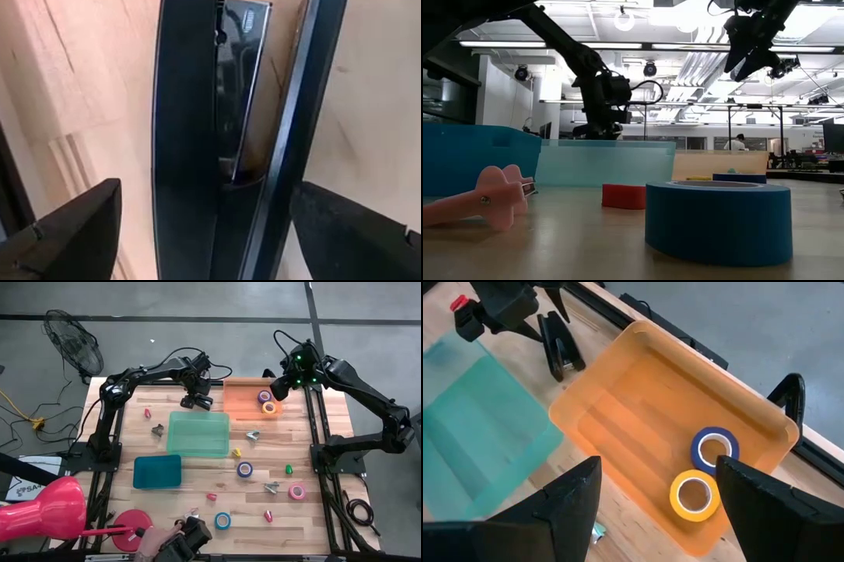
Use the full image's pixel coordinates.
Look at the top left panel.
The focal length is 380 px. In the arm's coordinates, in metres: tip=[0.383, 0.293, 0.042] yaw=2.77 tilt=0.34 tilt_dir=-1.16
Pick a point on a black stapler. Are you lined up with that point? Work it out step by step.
Black stapler: pixel (211, 147)
Going straight down, the gripper lands at: (215, 203)
Gap right in the image ≈ -0.001 m
Gap up in the image ≈ 0.017 m
Image right, in the arm's axes = (cos(yaw), sin(yaw)) = (cos(2.77), sin(2.77)) = (-0.932, 0.363)
Image up, in the arm's axes = (-sin(yaw), cos(yaw)) = (-0.363, -0.932)
Move = gap right × image right + gap up × image up = -0.001 × (-0.932, 0.363) + 0.017 × (-0.363, -0.932) = (-0.005, -0.016) m
Goal = tip + move = (0.383, 0.293) + (-0.005, -0.016) = (0.378, 0.277) m
Distance to move = √((-0.005)² + (-0.016)²) = 0.017 m
Lined up (within 0.02 m)? 0.017 < 0.02, so yes
